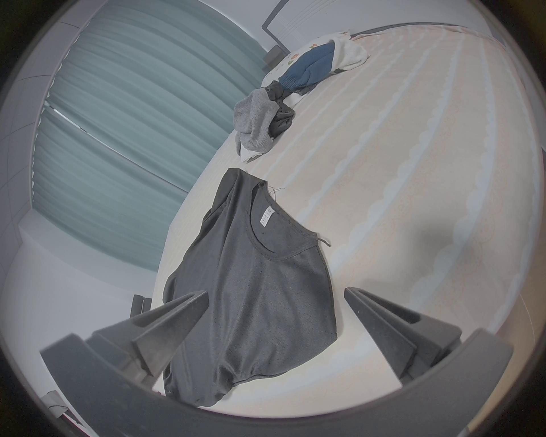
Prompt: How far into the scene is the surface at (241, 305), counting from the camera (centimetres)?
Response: Around 18.0 cm.

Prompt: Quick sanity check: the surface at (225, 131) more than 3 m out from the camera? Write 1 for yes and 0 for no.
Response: 0

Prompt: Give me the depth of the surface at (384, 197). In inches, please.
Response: That's 4.8 in.

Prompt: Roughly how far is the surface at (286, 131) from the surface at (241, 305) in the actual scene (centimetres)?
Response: It's about 38.4 cm.

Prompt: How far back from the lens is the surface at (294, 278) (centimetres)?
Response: Maybe 15.5 cm.

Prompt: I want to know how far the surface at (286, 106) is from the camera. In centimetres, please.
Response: It's 37.0 cm away.

